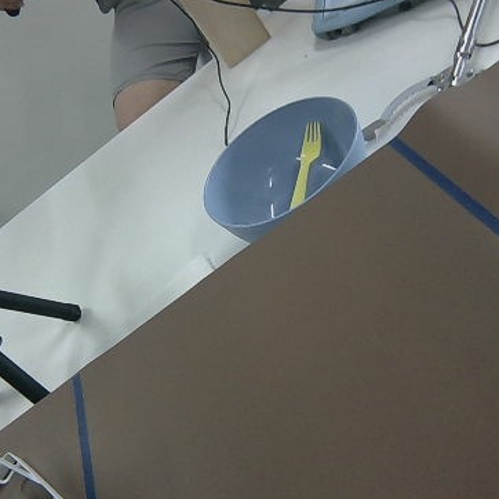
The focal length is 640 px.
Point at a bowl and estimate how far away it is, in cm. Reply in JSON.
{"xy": [251, 181], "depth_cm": 78.2}
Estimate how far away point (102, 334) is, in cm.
86.5
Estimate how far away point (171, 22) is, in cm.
135.4
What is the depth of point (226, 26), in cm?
110.4
